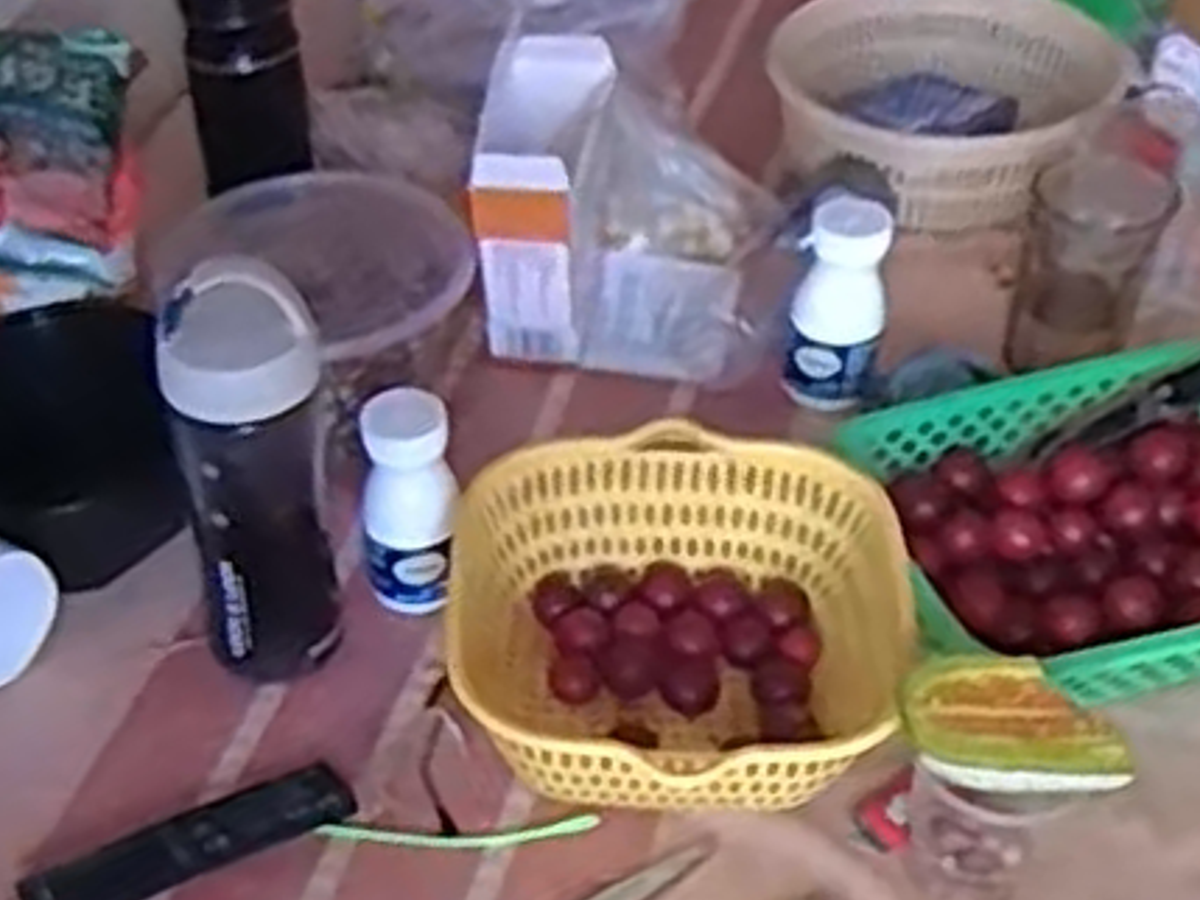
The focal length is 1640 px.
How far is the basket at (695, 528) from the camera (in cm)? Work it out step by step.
Endpoints: (443, 613), (916, 613)
Actual size ≈ 21.5 cm
Size in pixels = 916 − 443 = 473 px
Distance = focal length × actual size / size in pixels = 1640 × 21.5 / 473 = 74.5 cm
